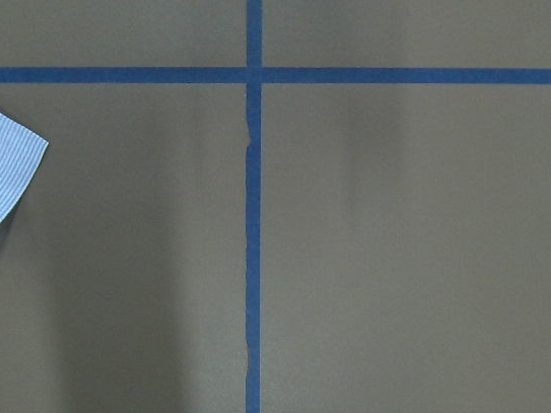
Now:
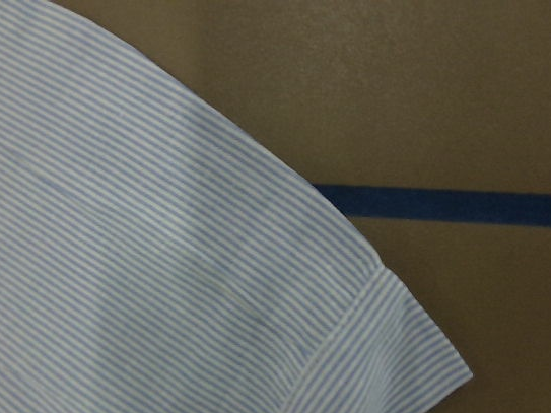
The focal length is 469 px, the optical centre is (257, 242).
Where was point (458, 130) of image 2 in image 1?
[26, 41]
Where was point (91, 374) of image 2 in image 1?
out of view
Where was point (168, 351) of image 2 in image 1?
out of view
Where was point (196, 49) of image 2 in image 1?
out of view
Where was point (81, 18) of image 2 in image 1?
out of view
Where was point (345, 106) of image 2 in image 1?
out of view
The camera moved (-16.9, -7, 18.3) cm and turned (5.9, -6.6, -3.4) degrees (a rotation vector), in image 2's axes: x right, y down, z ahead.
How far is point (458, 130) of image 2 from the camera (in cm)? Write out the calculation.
Match in image 1: (26, 41)
Lens distortion: small
Without the rotation = (26, 41) rotated by (-5.9, 6.6, 3.4) degrees = (107, 93)
Parallax in x = 107 - 458 = -351 px
Pixels from centre = 107 - 257 = -150 px
Depth = (focal length × move right - pixels from centre × move ahead) / parallax = (469 × (-16.9) - (-150) × 18.3) / (-351) = (-7926.1 - (-2745)) / (-351) = -5181.1 / (-351) = 14.8 cm
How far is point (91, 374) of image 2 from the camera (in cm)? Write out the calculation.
Match in image 1: out of view, so can't triangulate
Estimated depth ≈ 15.8 cm
